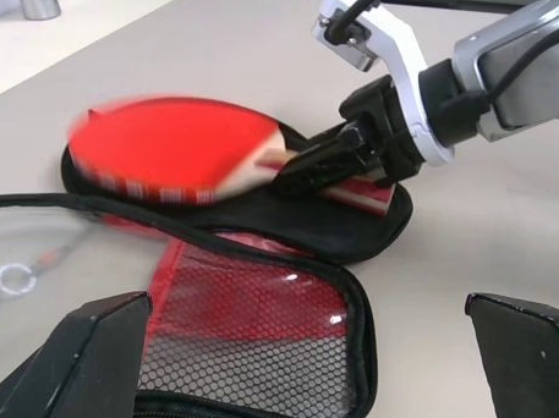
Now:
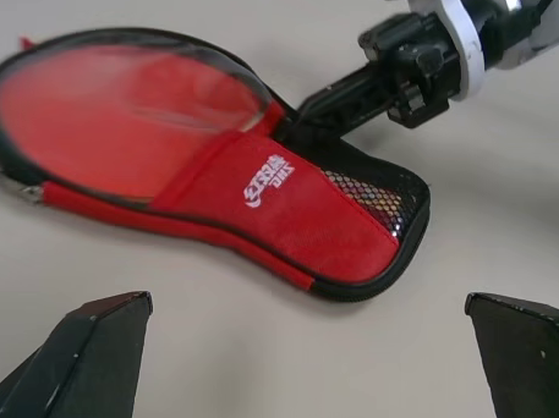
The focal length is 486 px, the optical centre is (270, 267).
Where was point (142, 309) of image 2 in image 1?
on the gripper
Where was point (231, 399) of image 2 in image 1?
out of view
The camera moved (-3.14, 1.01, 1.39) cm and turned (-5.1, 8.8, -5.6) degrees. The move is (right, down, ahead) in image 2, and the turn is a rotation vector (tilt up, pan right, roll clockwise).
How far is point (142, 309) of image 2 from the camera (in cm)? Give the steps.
Match in image 1: it moves with the camera, so can't triangulate
Depth by eye ≈ 9.9 cm
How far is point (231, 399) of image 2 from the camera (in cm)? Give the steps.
Match in image 1: out of view, so can't triangulate
Depth by eye ≈ 19.6 cm
